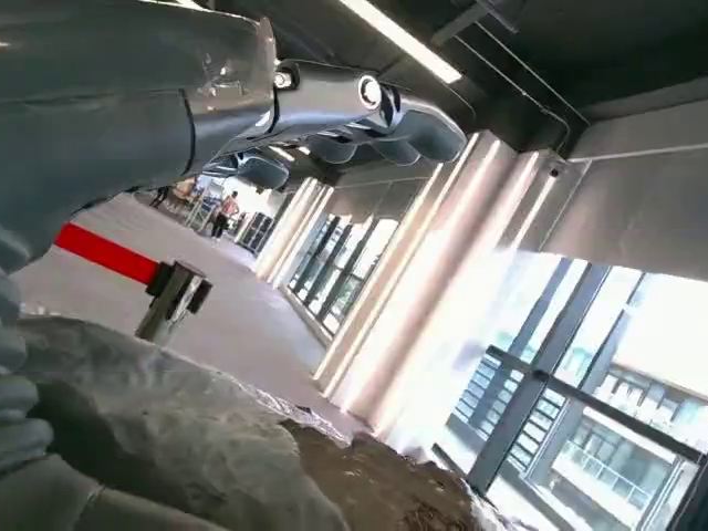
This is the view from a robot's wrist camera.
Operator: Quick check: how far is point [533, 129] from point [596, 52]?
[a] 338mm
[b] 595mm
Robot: b
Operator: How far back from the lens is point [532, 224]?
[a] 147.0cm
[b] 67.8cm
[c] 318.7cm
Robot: c
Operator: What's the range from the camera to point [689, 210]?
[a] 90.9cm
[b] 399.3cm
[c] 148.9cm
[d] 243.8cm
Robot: d
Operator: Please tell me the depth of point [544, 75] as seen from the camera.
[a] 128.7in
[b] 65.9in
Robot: a
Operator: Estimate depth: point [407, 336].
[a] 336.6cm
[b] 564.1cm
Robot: a
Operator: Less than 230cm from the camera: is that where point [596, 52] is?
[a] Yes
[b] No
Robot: b
